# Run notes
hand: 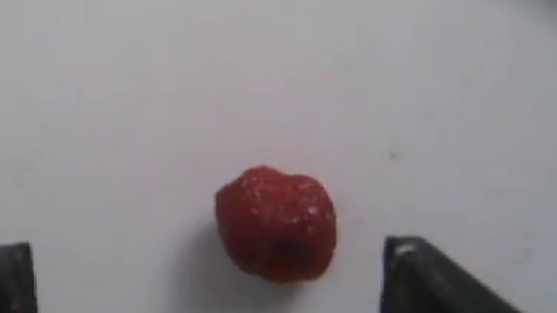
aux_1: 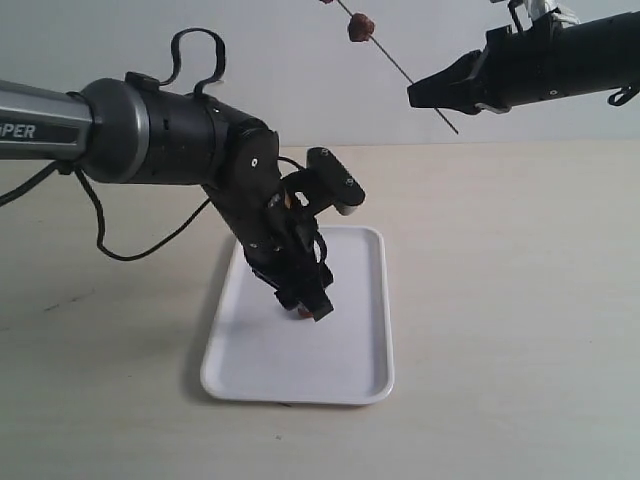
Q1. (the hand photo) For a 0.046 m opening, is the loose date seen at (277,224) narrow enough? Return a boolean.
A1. True

